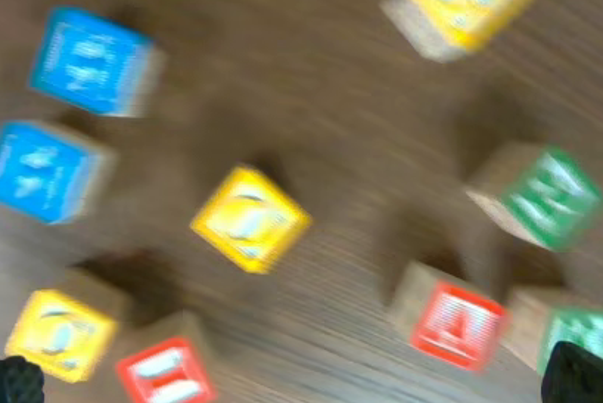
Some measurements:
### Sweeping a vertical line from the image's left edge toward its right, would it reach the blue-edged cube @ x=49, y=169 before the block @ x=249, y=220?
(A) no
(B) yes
(B) yes

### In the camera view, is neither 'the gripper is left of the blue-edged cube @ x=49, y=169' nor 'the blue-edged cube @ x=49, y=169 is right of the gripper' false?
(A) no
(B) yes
(A) no

